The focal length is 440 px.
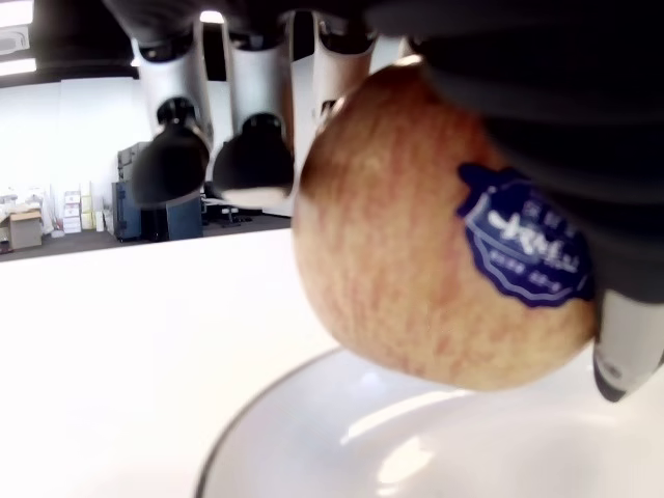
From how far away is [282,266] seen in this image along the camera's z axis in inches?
18.50
